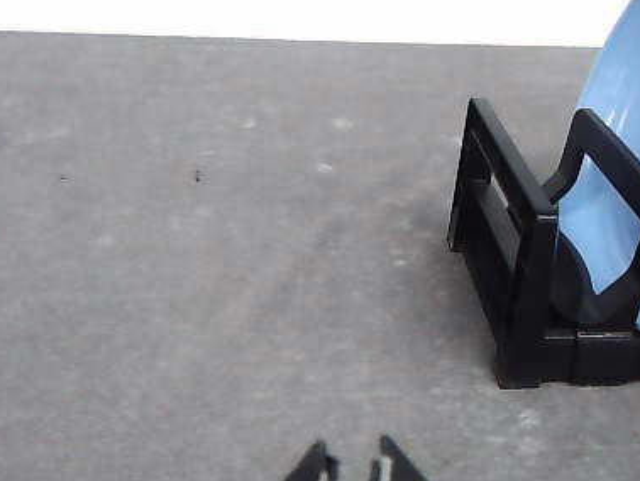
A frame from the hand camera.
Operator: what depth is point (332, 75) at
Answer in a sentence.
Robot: The z-distance from the camera to point (332, 75) is 63.2 centimetres.
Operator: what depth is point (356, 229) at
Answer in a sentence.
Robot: The z-distance from the camera to point (356, 229) is 41.5 centimetres.
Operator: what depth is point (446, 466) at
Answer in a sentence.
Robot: The z-distance from the camera to point (446, 466) is 26.9 centimetres.
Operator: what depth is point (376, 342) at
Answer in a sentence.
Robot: The z-distance from the camera to point (376, 342) is 32.9 centimetres.
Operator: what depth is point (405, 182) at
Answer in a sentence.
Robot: The z-distance from the camera to point (405, 182) is 46.8 centimetres.
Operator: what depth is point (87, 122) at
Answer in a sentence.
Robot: The z-distance from the camera to point (87, 122) is 52.8 centimetres.
